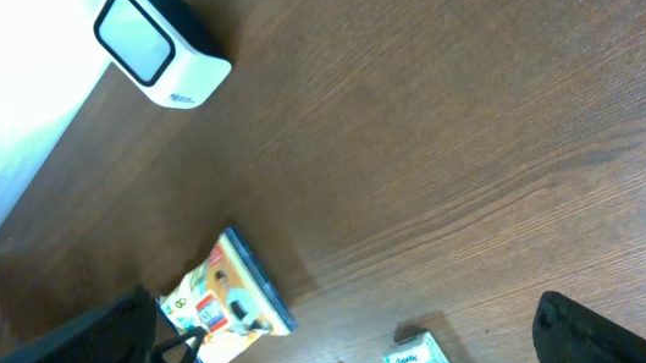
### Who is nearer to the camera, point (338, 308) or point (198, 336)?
point (338, 308)

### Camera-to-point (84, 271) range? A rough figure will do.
about 28 in

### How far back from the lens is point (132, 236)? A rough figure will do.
about 25 in

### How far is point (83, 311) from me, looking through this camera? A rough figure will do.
about 30 in

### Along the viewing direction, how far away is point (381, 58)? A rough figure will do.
about 14 in

